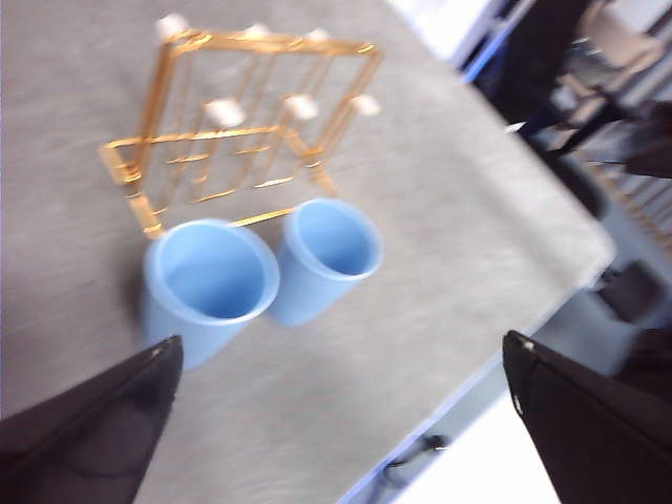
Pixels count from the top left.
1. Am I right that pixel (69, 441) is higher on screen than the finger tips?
no
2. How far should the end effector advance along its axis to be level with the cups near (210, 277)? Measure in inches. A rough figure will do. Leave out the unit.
9
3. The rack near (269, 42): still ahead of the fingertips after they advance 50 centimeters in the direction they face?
no
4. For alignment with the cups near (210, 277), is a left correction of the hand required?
yes
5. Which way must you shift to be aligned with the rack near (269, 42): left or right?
left
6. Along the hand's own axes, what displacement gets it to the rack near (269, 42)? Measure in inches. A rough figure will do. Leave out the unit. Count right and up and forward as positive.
(-2, 4, 13)
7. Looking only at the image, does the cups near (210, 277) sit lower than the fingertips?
no
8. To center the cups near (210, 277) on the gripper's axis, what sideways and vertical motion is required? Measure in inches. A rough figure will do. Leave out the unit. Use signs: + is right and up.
(-4, -3)
